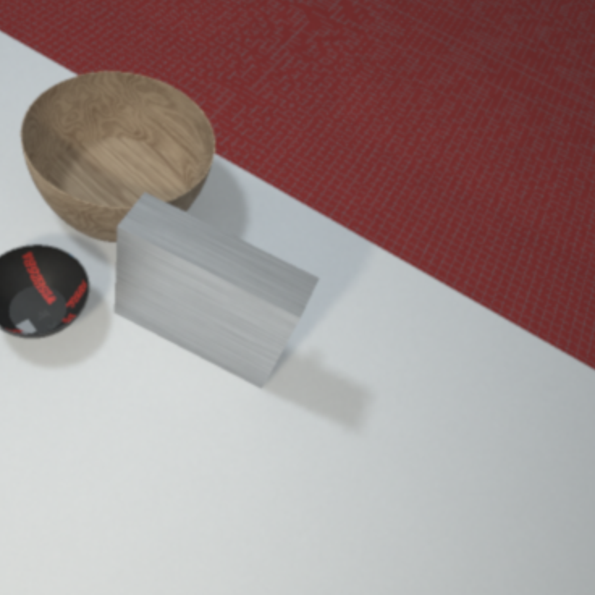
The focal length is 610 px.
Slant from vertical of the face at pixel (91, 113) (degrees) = 17
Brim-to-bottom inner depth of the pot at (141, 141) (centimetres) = 7
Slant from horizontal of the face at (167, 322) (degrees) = 90
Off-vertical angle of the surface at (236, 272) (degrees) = 90
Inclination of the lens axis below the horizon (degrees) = 55
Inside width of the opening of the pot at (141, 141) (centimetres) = 17
